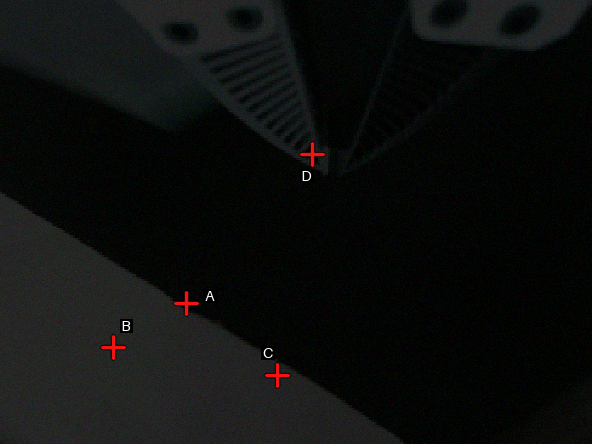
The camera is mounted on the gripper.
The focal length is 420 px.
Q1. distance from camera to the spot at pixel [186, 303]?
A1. 45.3 centimetres

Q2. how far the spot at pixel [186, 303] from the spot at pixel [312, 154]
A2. 37.0 centimetres

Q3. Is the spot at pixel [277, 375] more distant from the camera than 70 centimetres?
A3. no

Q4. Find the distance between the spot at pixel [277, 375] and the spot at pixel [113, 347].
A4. 17.9 centimetres

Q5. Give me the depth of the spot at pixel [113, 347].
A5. 45.2 centimetres

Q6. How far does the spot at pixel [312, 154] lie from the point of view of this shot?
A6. 12.3 centimetres

